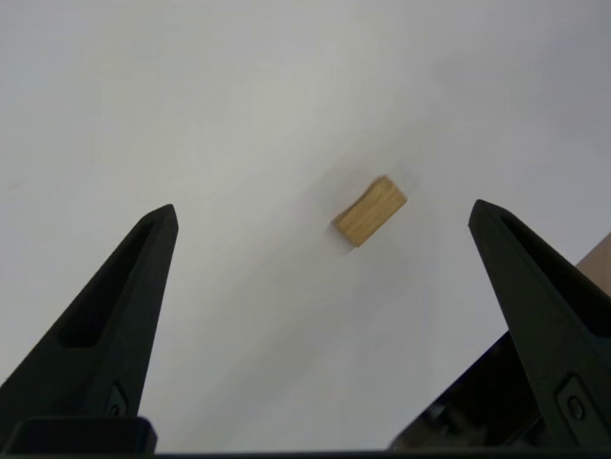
The segment joining the point at 16,333 and the arched block seen at 368,211 has a length of 33 cm.
The segment joining the point at 60,276 and the point at 367,30 has a length of 35 cm.
The segment joining the point at 399,276 and the point at 302,316 has a length of 10 cm.
The segment joining the point at 491,142 and the point at 55,377 has a length of 39 cm.
Measured from the camera, the point at 367,30 is 36 cm away.
In camera coordinates, the point at 491,142 has a depth of 38 cm.
